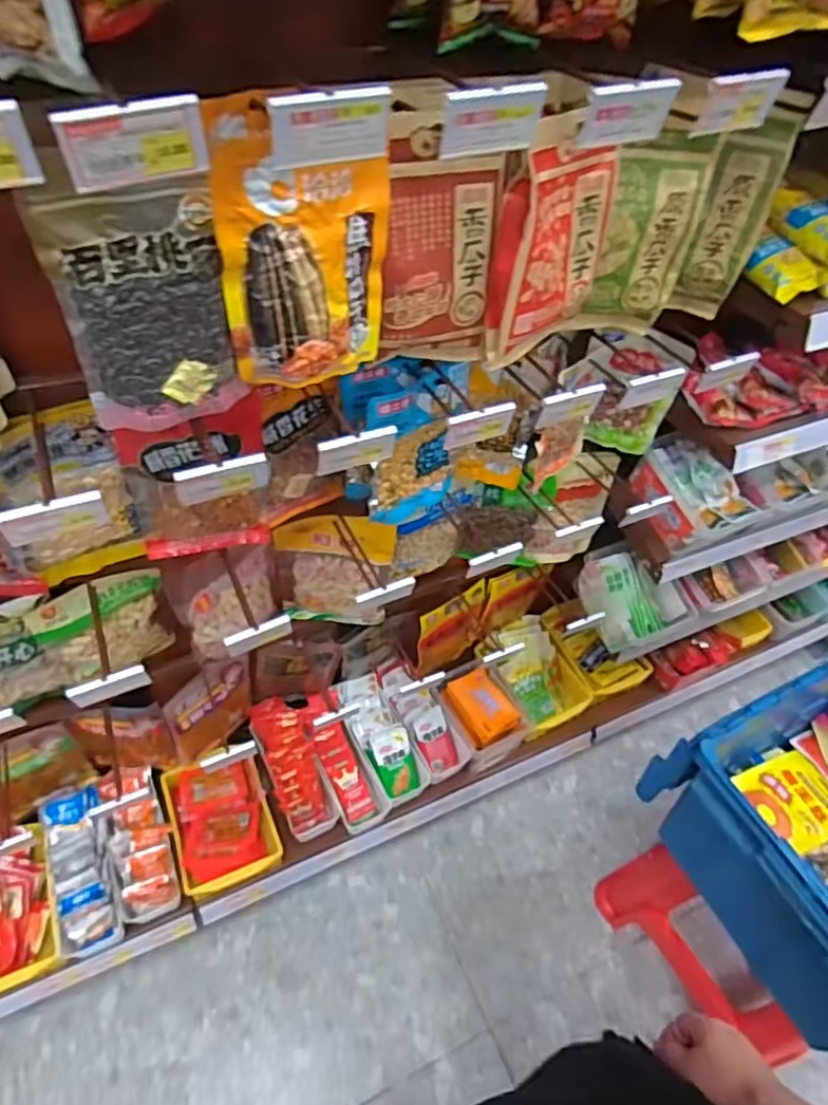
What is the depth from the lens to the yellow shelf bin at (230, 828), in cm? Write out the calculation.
Opposite edges: (195, 765), (222, 892)
True size parallel to the image plane ≈ 24.4 cm
Apparent size = √((222 − 195)² + (892 − 765)²) = 130 px
Focal length ≈ 650 px
Depth = focal length × true size / apparent size = 650 × 24.4 / 130 = 122.0 cm
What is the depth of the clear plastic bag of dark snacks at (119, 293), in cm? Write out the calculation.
Opposite edges: (112, 193), (159, 430)
True size parallel to the image plane ≈ 19.3 cm
Apparent size = √((159 − 112)² + (430 − 193)²) = 242 px
Depth = focal length × true size / apparent size = 650 × 19.3 / 242 = 51.8 cm
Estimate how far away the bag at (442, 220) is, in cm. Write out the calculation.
Opposite edges: (445, 81), (435, 358)
True size parallel to the image plane ≈ 25.8 cm
Apparent size = √((445 − 435)² + (358 − 81)²) = 277 px
Depth = focal length × true size / apparent size = 650 × 25.8 / 277 = 60.5 cm
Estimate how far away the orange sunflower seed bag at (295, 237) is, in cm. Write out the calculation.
Opposite edges: (291, 91), (302, 388)
True size parallel to the image plane ≈ 24.8 cm
Apparent size = √((302 − 291)² + (388 − 91)²) = 297 px
Depth = focal length × true size / apparent size = 650 × 24.8 / 297 = 54.3 cm
